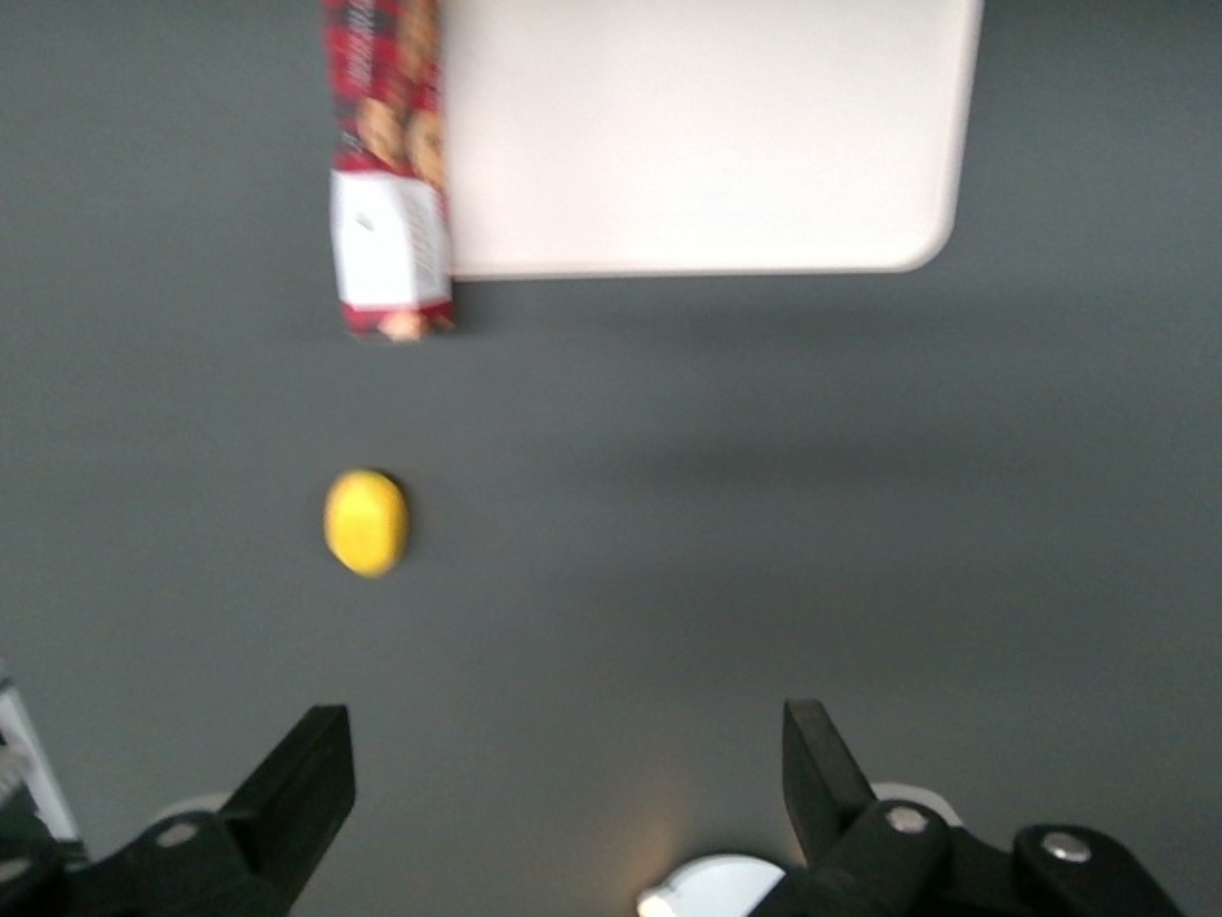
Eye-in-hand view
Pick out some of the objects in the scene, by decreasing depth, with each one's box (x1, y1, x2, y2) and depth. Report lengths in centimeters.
1. yellow lemon: [325, 470, 409, 579], 57.4 cm
2. white tray: [443, 0, 981, 277], 48.1 cm
3. red cookie package: [325, 0, 453, 342], 45.4 cm

